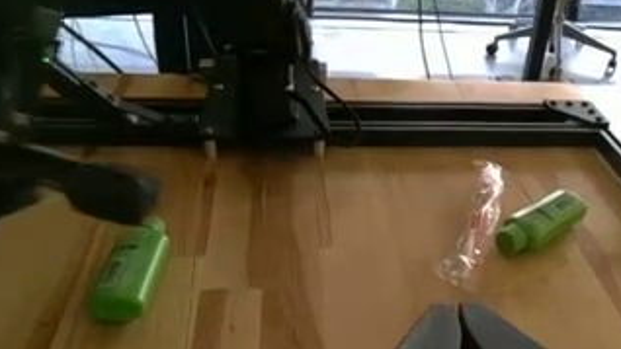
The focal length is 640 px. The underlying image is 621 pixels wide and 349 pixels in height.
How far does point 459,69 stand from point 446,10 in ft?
2.068

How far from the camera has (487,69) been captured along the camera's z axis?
3.189 meters

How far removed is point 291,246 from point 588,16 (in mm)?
3612

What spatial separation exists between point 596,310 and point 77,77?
509 millimetres

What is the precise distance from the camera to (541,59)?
2.689 metres

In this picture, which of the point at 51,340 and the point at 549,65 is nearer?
the point at 51,340

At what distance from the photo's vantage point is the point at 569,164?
0.646 meters

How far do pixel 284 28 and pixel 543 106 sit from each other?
0.331m

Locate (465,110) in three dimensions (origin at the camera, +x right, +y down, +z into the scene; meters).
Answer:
(0.183, -0.075, 0.727)

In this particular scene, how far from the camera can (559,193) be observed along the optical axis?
1.792ft

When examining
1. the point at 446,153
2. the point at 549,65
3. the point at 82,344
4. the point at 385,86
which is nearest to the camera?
the point at 82,344

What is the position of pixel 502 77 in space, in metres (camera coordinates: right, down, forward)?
(0.972, -0.492, 3.108)

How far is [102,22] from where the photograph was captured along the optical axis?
99.7 centimetres

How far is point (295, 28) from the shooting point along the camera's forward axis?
0.616 m

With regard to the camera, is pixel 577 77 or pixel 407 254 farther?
pixel 577 77

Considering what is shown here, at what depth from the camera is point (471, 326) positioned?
0.089 m

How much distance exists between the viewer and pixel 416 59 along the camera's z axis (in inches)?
130.51

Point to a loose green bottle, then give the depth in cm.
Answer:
[131, 271], 45.5 cm
